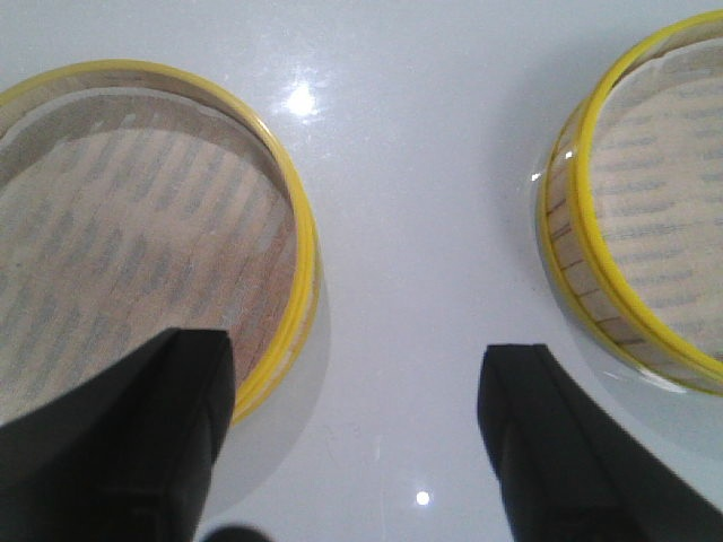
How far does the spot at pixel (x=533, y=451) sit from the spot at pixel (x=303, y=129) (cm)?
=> The distance is about 32.2 cm.
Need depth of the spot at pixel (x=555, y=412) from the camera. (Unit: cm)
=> Around 8.7 cm.
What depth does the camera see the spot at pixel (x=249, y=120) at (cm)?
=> It's 30.8 cm away.
